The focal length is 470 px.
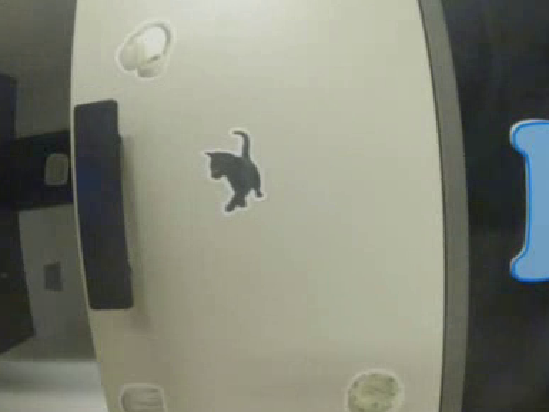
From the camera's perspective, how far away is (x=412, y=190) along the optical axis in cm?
28.9

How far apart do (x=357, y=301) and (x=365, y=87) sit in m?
0.162

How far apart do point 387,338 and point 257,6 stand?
10.95 inches

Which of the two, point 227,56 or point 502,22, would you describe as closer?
point 227,56

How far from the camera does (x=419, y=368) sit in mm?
289

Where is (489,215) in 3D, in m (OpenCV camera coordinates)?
(0.344, 0.009, 0.673)

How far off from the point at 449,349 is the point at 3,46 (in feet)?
2.003

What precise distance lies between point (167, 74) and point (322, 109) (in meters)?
0.109

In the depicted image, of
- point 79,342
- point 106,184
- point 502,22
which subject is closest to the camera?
point 106,184

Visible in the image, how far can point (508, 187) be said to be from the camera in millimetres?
669

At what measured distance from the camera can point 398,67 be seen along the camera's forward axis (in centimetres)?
29.0

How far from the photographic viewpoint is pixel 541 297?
2.189 feet

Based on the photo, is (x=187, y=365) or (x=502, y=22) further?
(x=502, y=22)

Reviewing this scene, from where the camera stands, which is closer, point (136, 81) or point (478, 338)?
point (136, 81)

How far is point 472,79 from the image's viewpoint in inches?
26.27

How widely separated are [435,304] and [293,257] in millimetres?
104

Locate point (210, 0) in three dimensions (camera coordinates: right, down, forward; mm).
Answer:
(-46, -170, 297)

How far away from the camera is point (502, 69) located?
662mm

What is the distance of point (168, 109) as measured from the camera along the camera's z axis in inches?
11.74

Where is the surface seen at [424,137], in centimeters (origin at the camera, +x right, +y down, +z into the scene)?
(9.8, -5.4, 28.9)

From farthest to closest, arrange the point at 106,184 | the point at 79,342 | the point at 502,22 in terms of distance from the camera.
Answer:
1. the point at 502,22
2. the point at 79,342
3. the point at 106,184

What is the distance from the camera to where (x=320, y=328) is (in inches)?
11.56

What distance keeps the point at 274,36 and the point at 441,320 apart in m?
0.248
